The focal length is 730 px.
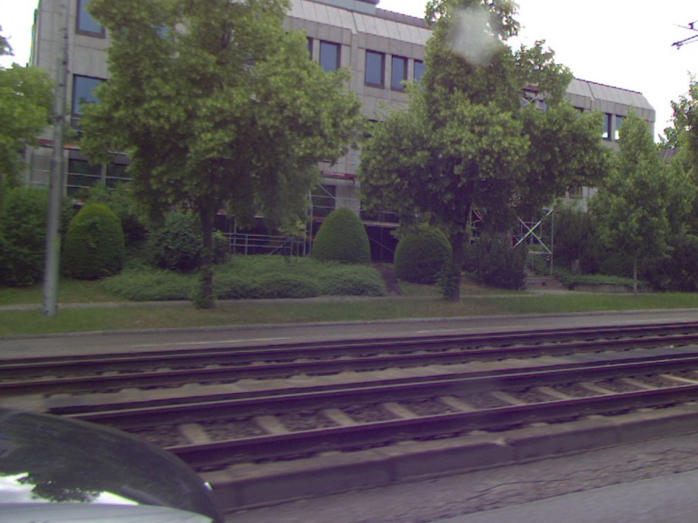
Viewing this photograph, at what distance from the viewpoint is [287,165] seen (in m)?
20.2

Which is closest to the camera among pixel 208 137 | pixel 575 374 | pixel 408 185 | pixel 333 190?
pixel 575 374

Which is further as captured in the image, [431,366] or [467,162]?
[467,162]

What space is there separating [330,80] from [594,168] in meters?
8.95

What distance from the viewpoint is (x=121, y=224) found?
28.0 metres

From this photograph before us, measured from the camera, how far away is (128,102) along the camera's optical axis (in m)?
18.2

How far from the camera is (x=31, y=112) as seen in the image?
54.2 ft

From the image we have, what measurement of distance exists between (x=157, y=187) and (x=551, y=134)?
11.5 metres

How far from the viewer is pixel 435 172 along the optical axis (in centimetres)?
2234

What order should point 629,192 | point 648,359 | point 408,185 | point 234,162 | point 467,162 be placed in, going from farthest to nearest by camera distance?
point 629,192 → point 408,185 → point 467,162 → point 234,162 → point 648,359

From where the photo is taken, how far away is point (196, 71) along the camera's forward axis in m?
18.6

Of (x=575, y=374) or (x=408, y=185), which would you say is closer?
(x=575, y=374)

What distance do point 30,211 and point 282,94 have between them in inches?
440

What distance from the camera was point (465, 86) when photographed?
22116 millimetres

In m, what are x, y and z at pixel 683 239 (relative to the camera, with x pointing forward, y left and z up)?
(34.04, -16.27, 1.02)

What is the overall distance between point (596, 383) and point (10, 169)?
16758 millimetres

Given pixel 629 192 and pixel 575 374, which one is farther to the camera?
pixel 629 192

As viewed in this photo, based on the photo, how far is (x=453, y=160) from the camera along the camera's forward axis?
2067cm

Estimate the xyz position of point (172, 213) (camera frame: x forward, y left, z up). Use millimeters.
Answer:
(26445, 6170, 1661)

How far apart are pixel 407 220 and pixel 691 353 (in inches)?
524

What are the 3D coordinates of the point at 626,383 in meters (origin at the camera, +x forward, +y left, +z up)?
(8.22, -3.22, -1.36)

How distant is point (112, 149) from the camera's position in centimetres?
1915

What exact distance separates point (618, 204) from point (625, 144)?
2.46 m
